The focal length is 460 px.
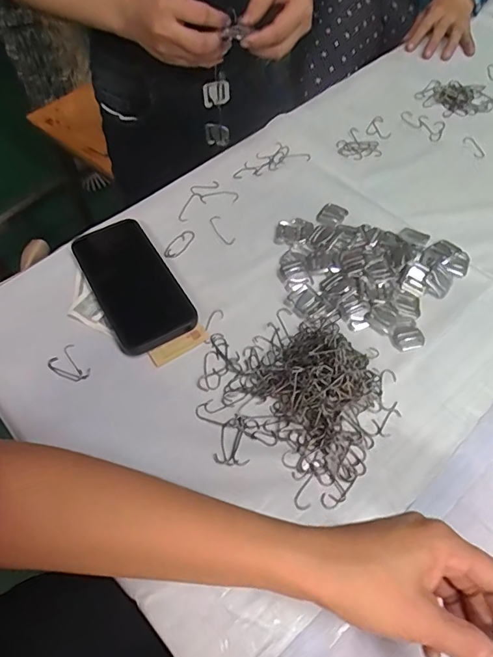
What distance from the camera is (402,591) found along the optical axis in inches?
9.11

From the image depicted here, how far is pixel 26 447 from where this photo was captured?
0.952ft

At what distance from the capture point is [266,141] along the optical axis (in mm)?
647

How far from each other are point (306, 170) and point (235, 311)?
252 mm

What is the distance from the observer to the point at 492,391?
430 mm

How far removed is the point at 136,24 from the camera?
0.558 m

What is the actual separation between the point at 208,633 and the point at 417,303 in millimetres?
355

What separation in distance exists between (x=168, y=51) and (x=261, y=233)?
0.224 m

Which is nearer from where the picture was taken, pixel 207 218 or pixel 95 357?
pixel 95 357

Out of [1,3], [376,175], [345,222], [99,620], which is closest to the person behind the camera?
[99,620]

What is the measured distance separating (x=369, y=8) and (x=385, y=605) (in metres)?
1.192

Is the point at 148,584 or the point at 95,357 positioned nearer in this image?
the point at 148,584

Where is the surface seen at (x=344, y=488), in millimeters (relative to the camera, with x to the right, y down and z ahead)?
(81, 133, 383)

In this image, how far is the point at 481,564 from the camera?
24.6 cm

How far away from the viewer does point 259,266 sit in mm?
516

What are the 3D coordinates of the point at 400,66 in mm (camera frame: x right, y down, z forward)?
(251, -425, 747)

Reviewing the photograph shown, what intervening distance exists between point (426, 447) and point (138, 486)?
0.255m

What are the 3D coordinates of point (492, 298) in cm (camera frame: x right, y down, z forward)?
(26.1, -3.2, 49.0)

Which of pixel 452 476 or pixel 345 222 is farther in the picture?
pixel 345 222

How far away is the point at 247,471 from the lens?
0.391 m

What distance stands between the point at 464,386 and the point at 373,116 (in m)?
0.439

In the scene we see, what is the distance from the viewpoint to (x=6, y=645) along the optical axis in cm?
39.4

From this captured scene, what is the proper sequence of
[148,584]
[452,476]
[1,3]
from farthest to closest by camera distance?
[1,3] → [452,476] → [148,584]
